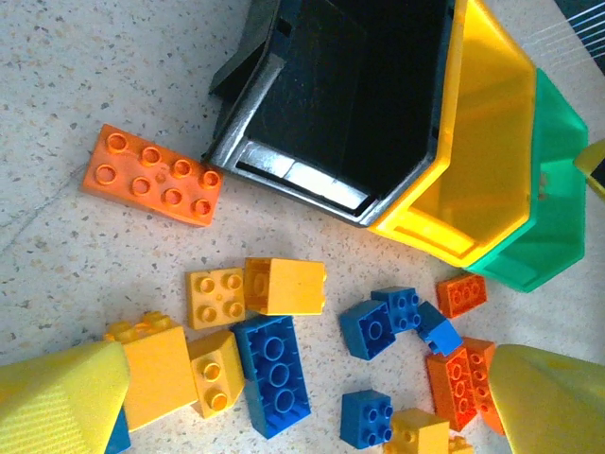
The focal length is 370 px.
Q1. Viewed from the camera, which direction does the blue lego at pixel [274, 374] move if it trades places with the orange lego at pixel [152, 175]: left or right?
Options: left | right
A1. left

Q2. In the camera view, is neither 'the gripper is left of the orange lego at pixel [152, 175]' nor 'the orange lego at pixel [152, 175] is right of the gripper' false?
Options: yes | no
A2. no

